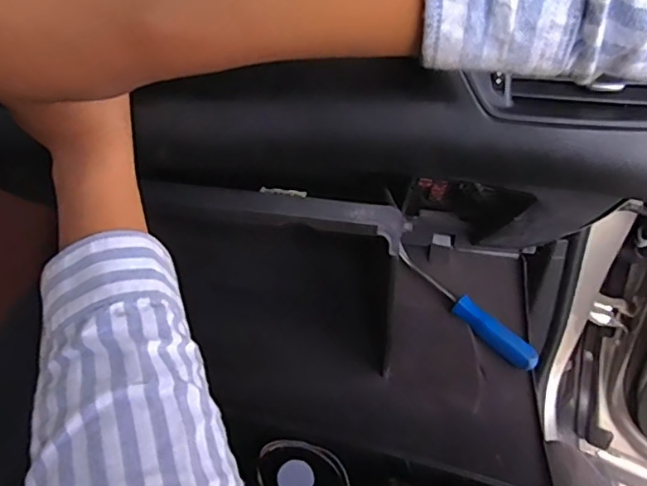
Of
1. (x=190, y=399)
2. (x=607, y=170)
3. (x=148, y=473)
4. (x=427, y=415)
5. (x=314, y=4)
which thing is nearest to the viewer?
(x=314, y=4)

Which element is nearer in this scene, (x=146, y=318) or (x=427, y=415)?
(x=146, y=318)

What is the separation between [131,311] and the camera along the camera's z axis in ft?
0.965

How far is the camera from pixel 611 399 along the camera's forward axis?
2.877ft

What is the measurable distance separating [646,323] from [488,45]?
75.9cm

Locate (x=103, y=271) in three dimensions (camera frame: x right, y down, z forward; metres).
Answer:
(-0.115, 0.014, 0.301)

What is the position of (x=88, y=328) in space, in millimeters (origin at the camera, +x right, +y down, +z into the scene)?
(-115, 41, 285)

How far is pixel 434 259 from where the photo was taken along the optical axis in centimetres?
67.2

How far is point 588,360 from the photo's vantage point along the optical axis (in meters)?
0.906

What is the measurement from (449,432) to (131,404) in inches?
15.42

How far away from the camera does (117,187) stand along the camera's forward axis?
337 millimetres

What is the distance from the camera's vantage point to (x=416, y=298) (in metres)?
0.638

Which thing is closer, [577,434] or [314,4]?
[314,4]

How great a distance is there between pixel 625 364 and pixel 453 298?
372 mm

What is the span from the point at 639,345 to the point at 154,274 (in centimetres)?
73.2

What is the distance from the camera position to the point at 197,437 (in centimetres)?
27.7

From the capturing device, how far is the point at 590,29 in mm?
153

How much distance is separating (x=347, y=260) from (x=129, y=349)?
381mm

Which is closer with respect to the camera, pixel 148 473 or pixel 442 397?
pixel 148 473

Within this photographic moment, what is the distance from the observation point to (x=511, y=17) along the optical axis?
6.08 inches

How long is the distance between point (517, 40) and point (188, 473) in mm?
222

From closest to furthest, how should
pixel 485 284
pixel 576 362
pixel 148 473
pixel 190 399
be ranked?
pixel 148 473
pixel 190 399
pixel 485 284
pixel 576 362

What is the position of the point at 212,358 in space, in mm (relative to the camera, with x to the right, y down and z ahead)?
(-112, 116, 588)
